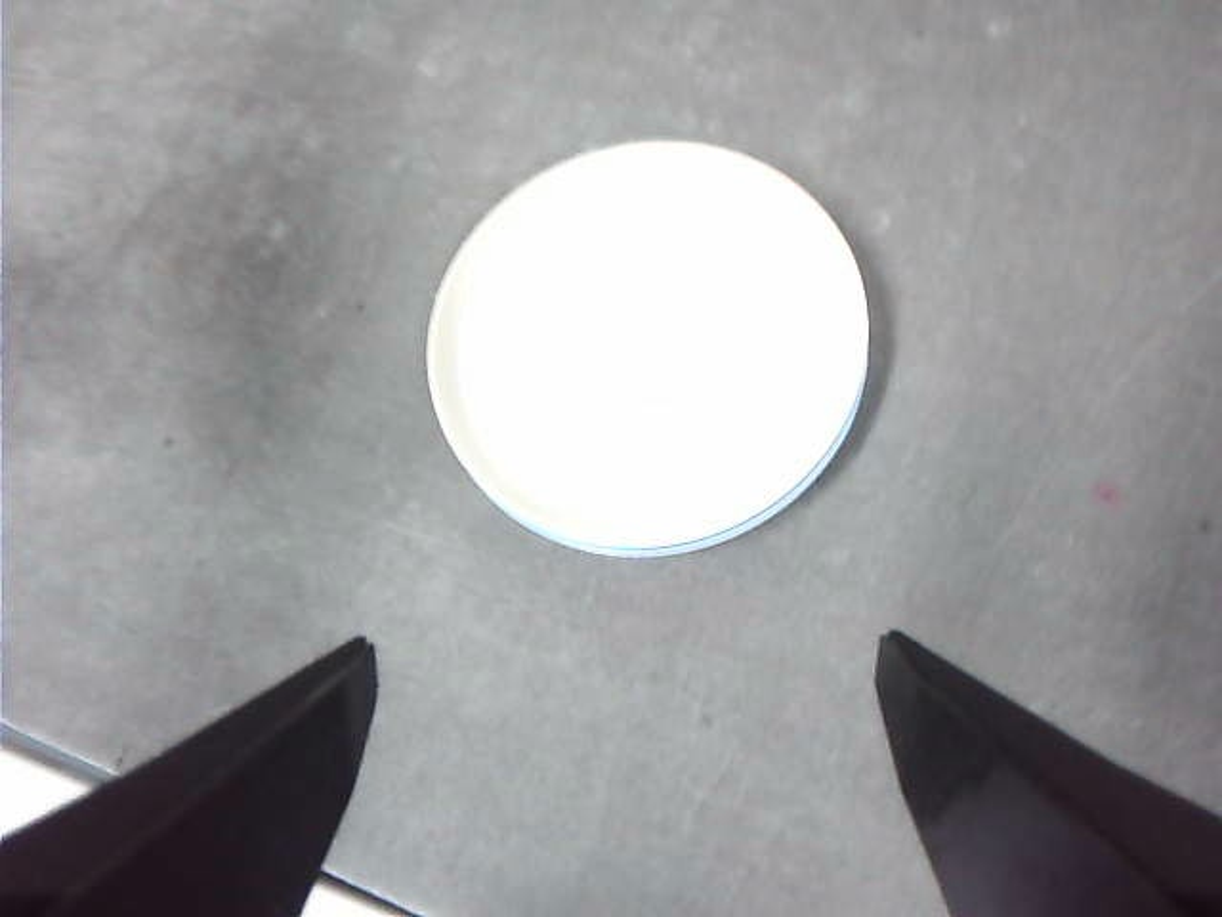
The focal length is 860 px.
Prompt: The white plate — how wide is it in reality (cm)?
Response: About 20.9 cm.

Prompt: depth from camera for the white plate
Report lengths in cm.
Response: About 43.2 cm.

